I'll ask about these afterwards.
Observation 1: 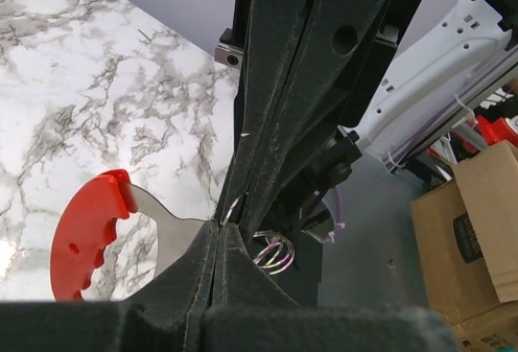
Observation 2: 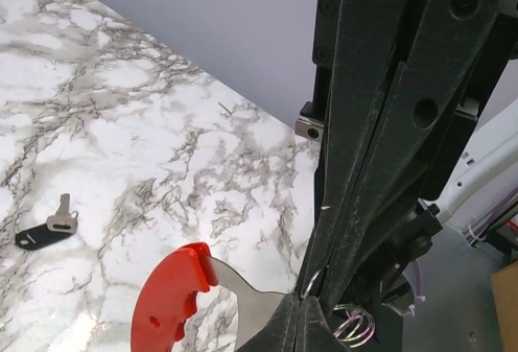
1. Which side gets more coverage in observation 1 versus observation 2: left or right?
right
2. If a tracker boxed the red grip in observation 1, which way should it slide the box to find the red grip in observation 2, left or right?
right
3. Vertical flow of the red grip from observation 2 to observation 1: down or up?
up
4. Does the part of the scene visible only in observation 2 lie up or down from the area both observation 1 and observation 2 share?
up
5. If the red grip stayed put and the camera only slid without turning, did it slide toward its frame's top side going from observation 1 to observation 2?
yes
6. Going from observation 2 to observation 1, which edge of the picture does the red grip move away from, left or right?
right
